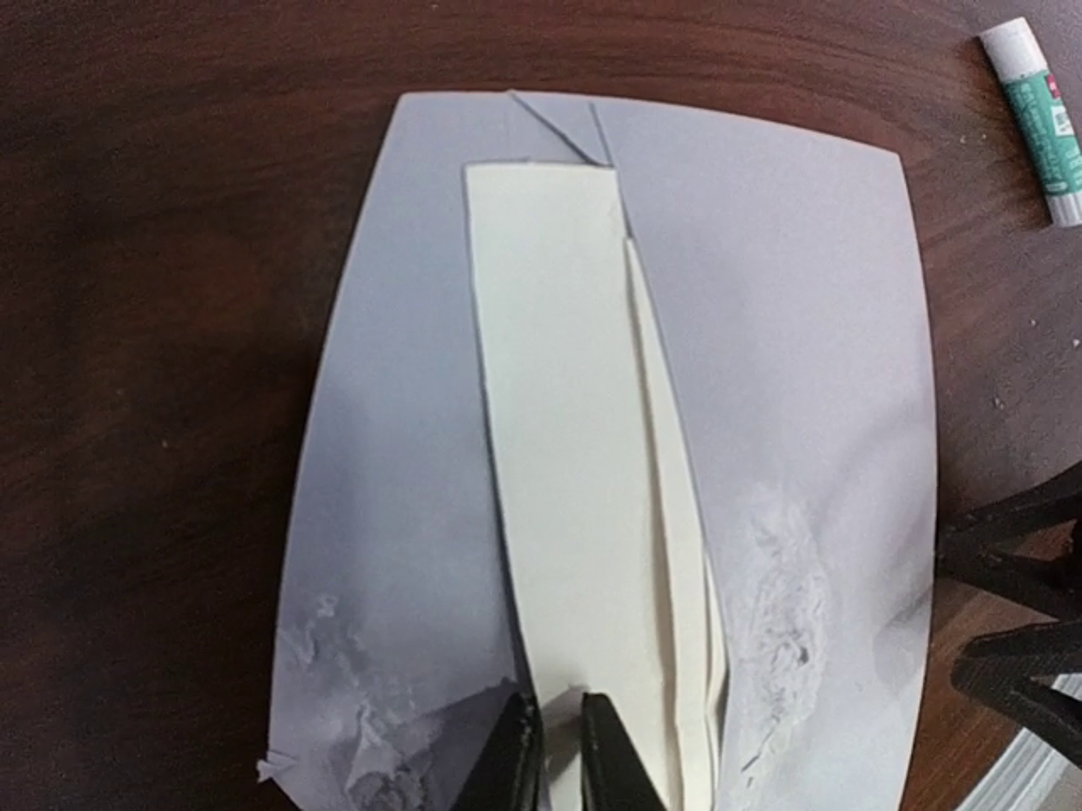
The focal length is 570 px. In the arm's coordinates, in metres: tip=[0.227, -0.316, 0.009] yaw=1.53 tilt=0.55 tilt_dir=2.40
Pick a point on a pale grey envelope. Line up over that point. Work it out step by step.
Pale grey envelope: pixel (771, 228)
Going straight down, the gripper lands at: (561, 717)
Offset right in the picture ≈ 0.046 m
Offset up in the picture ≈ 0.094 m
Picture right, in the arm's axes = (cos(yaw), sin(yaw)) = (cos(1.53), sin(1.53)) = (0.041, 0.999)
Picture up, in the arm's axes = (-sin(yaw), cos(yaw)) = (-0.999, 0.041)
Move = offset right · picture right + offset up · picture up = 0.046 · (0.041, 0.999) + 0.094 · (-0.999, 0.041) = (-0.092, 0.050) m
New position = tip + move = (0.227, -0.316) + (-0.092, 0.050) = (0.135, -0.266) m
Length of the move = √((-0.092)² + 0.050²) = 0.105 m
Lined up already (within 0.02 m)? 0.105 ≥ 0.02, so no
